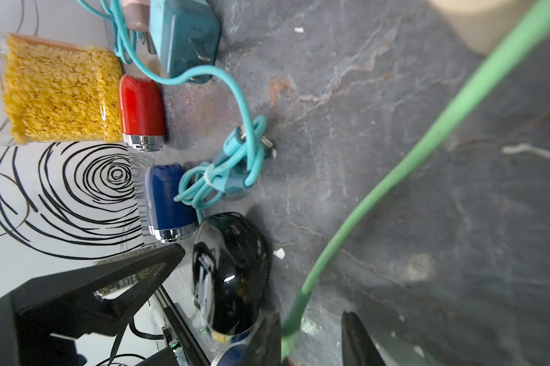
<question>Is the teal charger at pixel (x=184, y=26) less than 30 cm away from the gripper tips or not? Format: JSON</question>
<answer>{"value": true}</answer>
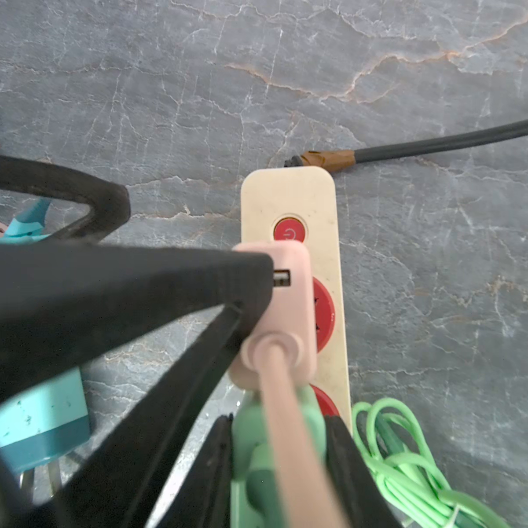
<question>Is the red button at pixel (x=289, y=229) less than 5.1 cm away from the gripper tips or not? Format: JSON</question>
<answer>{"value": false}</answer>
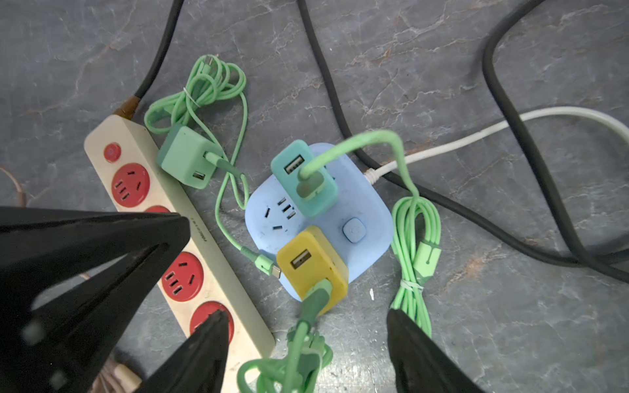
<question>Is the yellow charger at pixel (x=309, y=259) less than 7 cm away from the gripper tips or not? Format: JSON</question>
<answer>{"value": true}</answer>
